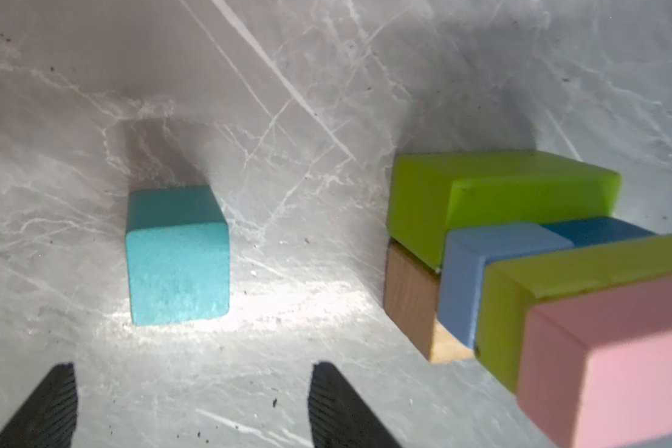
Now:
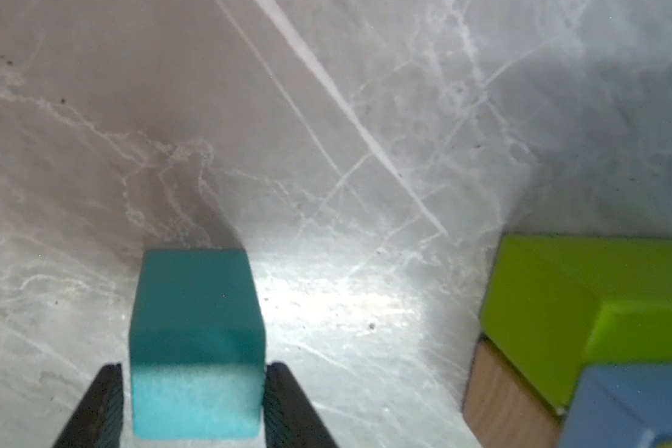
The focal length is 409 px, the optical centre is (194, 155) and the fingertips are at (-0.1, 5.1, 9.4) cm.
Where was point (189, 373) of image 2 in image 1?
[173, 264]
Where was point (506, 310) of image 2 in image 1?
[401, 212]
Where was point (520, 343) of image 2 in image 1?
[410, 230]
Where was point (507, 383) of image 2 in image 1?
[407, 267]
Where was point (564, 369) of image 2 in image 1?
[436, 239]
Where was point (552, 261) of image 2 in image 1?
[425, 165]
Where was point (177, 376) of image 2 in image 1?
[164, 268]
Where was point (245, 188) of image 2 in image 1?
[199, 132]
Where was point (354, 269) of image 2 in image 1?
[289, 193]
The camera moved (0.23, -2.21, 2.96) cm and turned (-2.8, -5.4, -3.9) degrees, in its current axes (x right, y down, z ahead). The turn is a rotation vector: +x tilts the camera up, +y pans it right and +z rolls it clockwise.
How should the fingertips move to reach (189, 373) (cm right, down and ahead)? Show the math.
Match in image 1: (173, 264)
Lens distortion: small
With the camera's turn undone = (173, 264) rotated by (2.8, 5.4, 3.9) degrees = (205, 242)
Shift in y = 242 - 373 = -131 px
Pixels from centre = 242 - 155 = 87 px
Depth = (focal length * move down - pixels from centre * move ahead) / shift = (409 * (-2.21) - 87 * 2.96) / (-131) = (-903.89 - 257.52) / (-131) = -1161.41 / (-131) = 8.9 cm
Right of the camera ~ -0.1 cm
Down from the camera ~ 4.4 cm
Offset = (right, down, depth) - fingertips = (-0.1, 4.4, 8.9) - (-0.1, 5.1, 9.4) = (0.0, -0.7, -0.5) cm
Between the fingers? yes
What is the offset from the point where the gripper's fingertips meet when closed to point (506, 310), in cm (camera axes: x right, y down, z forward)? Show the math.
Match in image 1: (401, 212)
Lens distortion: small
With the camera's turn undone = (401, 212) rotated by (2.8, 5.4, 3.9) degrees = (446, 210)
Shift in y = 210 - 310 = -100 px
Pixels from centre = 210 - 155 = 55 px
Depth = (focal length * move down - pixels from centre * move ahead) / shift = (409 * (-2.21) - 55 * 2.96) / (-100) = (-903.89 - 162.8) / (-100) = -1066.69 / (-100) = 10.7 cm
Right of the camera ~ 8.2 cm
Down from the camera ~ 3.8 cm
Offset = (right, down, depth) - fingertips = (8.2, 3.8, 10.7) - (-0.1, 5.1, 9.4) = (8.3, -1.3, 1.3) cm
Between the fingers? no
